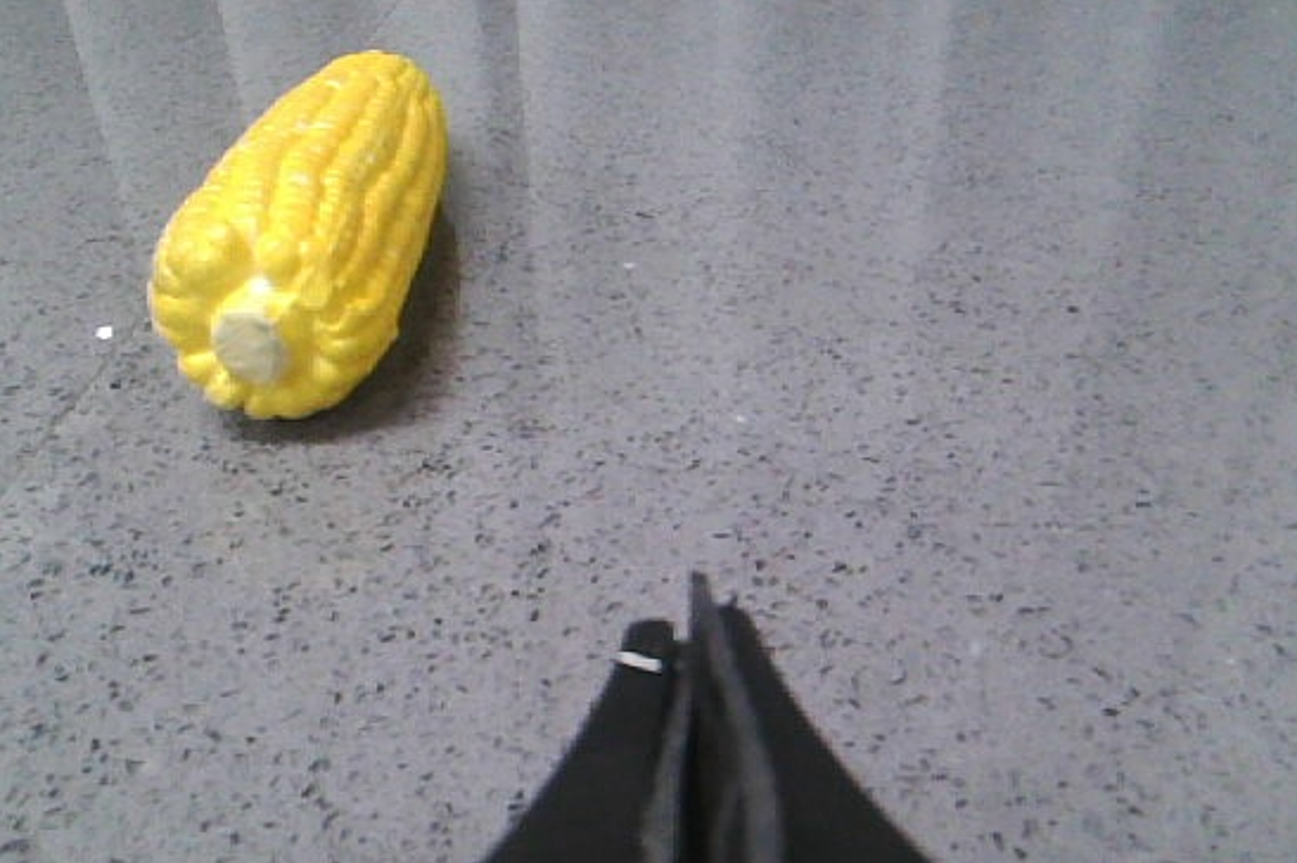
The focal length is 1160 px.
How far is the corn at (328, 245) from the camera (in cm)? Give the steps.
Real span ≈ 5.1 cm
Edges: (223, 157), (404, 310)
Apparent span = √((404 - 223)² + (310 - 157)²) = 237 px
Depth = focal length × real span / apparent span = 1160 × 5.1 / 237 = 25.0 cm
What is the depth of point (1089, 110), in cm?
43.0
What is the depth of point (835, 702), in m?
0.190
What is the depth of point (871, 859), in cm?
7.2
